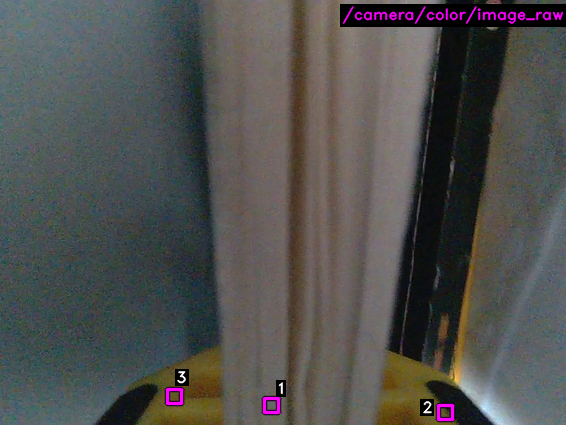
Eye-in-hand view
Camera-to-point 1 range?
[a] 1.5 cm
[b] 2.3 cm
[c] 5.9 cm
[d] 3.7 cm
c
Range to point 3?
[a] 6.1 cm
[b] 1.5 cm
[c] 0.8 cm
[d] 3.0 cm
a
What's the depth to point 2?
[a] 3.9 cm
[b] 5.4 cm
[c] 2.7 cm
b
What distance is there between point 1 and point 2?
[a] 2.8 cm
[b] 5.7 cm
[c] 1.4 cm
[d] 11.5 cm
a
